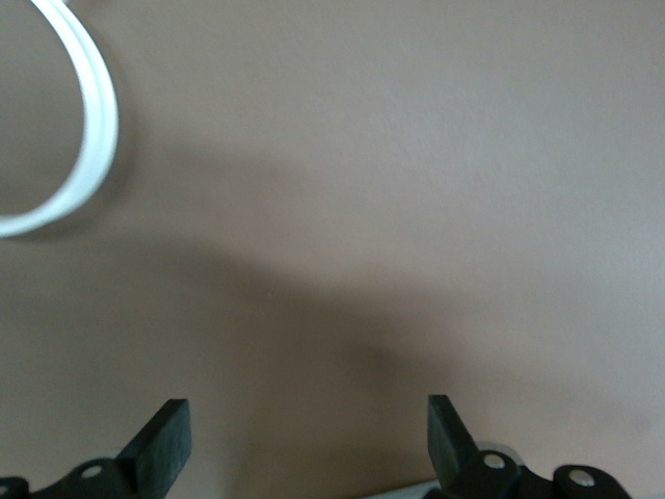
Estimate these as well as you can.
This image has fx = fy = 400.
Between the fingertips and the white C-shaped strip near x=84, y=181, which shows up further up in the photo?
the white C-shaped strip near x=84, y=181

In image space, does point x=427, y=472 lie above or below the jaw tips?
below

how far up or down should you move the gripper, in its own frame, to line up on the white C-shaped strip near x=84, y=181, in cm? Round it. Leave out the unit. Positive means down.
-10

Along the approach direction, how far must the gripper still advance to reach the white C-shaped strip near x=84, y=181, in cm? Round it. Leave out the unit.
9

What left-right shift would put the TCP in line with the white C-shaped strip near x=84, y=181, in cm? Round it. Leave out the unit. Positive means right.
-14

